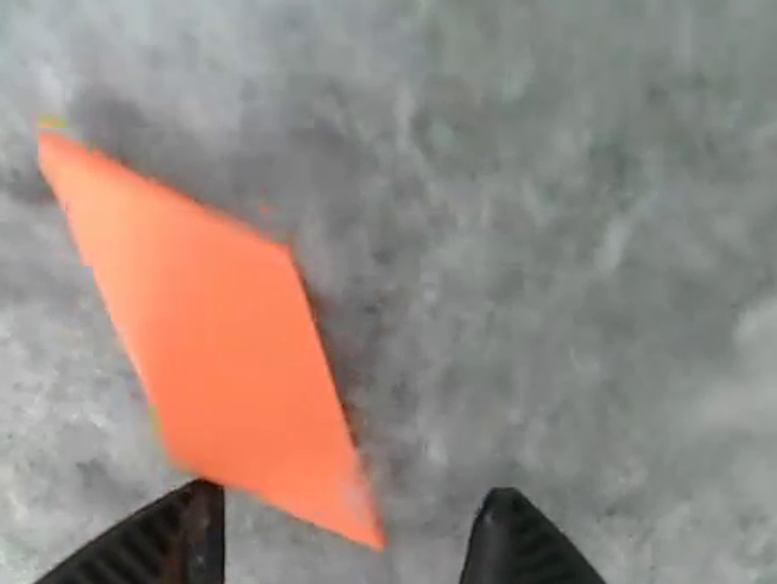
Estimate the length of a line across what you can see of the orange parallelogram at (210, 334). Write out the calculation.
Physical size ≈ 2.9 cm
Edge pixels: (133, 369), (305, 292)
Apparent size = √((305 − 133)² + (369 − 292)²) = 188 px
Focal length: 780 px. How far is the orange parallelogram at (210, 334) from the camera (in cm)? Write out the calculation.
Depth = focal length × physical size ÷ apparent size = 780 × 2.9 ÷ 188 = 12.0 cm
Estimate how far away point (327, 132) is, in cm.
10.7
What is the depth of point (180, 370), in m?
0.118
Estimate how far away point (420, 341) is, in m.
0.119
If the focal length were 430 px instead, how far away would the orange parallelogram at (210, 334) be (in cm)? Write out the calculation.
Depth = focal length × physical size ÷ apparent size = 430 × 2.9 ÷ 188 = 6.6 cm
